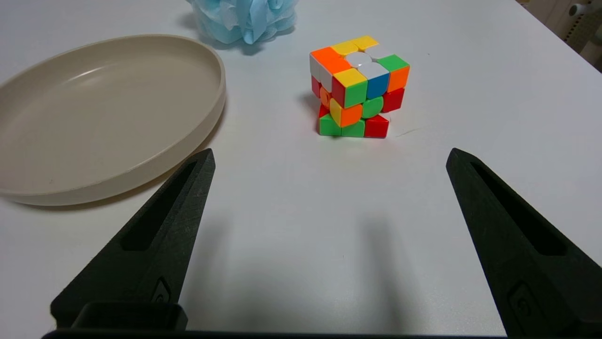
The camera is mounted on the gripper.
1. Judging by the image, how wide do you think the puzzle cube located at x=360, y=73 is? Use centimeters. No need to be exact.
8 cm
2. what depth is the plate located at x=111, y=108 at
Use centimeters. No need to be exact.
29 cm
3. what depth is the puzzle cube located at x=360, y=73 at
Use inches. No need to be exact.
9 in
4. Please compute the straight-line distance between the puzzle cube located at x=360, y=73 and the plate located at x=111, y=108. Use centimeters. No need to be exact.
24 cm
